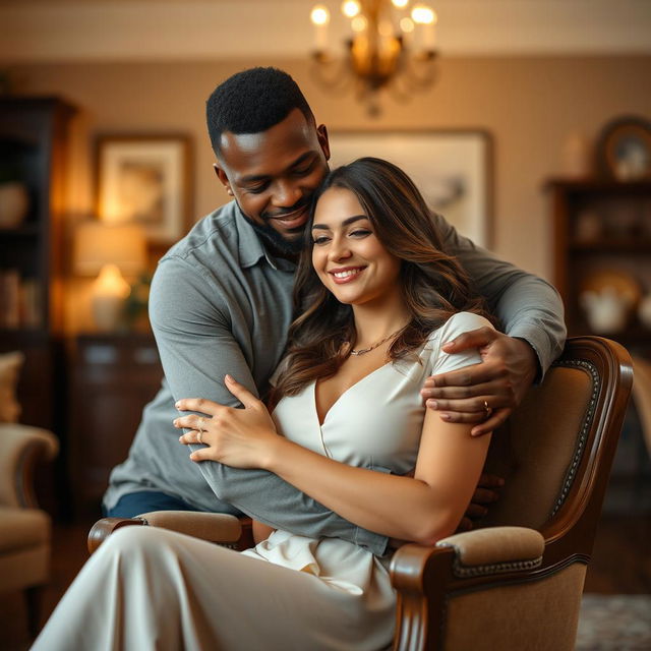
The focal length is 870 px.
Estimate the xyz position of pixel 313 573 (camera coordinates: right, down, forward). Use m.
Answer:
(-0.02, 0.45, 1.57)

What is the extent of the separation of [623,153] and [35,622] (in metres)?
4.21

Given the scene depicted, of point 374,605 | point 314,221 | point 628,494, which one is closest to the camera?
point 374,605

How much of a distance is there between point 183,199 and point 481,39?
6.93 ft

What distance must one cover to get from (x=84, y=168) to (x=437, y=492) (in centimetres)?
468

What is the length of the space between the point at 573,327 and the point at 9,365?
3.29 m

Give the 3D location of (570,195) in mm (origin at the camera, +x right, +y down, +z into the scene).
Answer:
(1537, -815, 5453)

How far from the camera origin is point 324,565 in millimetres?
1601

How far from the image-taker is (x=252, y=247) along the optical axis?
193 centimetres

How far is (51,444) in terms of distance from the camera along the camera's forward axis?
11.0 ft

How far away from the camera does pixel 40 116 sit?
5.30 meters

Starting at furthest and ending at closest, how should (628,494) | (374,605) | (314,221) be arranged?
(628,494) → (314,221) → (374,605)

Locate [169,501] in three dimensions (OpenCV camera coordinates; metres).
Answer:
(-0.36, 0.41, 2.01)

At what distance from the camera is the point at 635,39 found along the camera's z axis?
5.36 meters

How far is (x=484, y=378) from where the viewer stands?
5.03 feet

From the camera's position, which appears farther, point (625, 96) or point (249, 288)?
point (625, 96)

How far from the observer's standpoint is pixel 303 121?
1834 mm

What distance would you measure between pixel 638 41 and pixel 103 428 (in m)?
4.01

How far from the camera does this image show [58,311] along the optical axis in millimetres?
5410

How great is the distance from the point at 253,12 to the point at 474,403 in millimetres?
4497

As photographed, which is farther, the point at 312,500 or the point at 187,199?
the point at 187,199

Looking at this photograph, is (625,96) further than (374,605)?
Yes

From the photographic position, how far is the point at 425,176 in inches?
214
